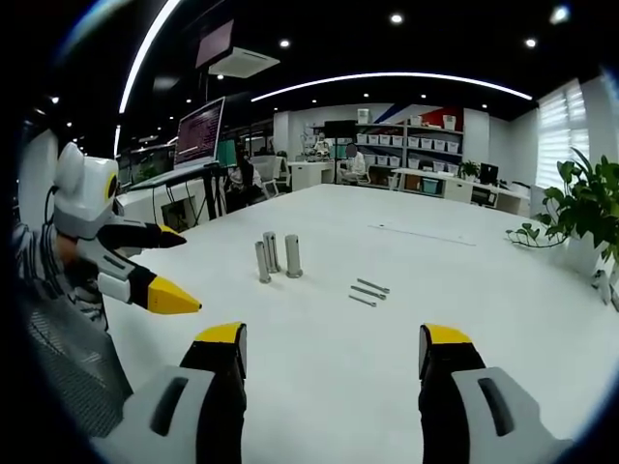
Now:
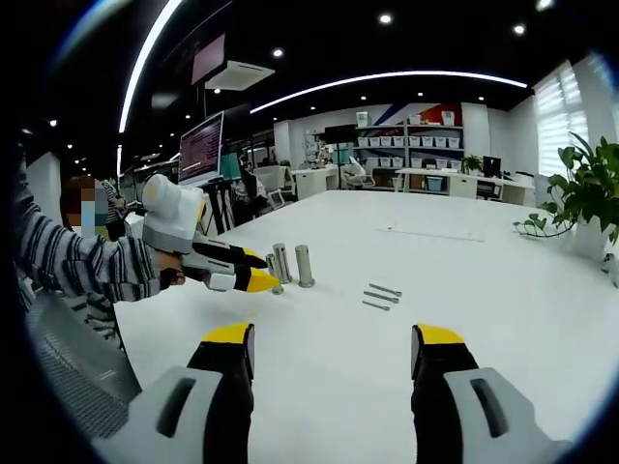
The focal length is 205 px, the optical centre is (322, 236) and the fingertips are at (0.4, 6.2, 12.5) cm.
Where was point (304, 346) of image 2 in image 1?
[289, 336]
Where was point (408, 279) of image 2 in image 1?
[397, 277]
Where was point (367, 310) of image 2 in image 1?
[354, 304]
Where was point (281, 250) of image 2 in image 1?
[271, 239]
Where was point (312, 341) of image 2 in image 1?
[298, 332]
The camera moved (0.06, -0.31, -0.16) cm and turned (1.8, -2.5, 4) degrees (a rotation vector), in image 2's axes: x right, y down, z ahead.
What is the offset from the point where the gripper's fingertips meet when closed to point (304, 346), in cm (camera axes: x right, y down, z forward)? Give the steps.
In image 1: (289, 336)
Lens distortion: too large to triangulate
Estimated depth ≈ 20.2 cm
Right of the camera ≈ -2.0 cm
Down from the camera ≈ 12.1 cm
From the fingertips = (right, down, depth) - fingertips = (-2.0, 12.1, 20.2) - (0.4, 6.2, 12.5) = (-2.4, 5.9, 7.7) cm
Is that point where the fingertips would close? no
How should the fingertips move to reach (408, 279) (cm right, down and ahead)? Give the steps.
In image 1: (397, 277)
Lens distortion: small
Without the rotation = (397, 277) rotated by (-1.8, 2.5, -4) degrees = (411, 279)
Parallax in x = 411 - 408 = 3 px, too small to triangulate
Estimated depth ≈ 30.3 cm
Right of the camera ≈ 13.8 cm
Down from the camera ≈ 7.0 cm
From the fingertips = (right, down, depth) - fingertips = (13.8, 7.0, 30.3) - (0.4, 6.2, 12.5) = (13.4, 0.8, 17.8) cm
Is that point where the fingertips would close? no
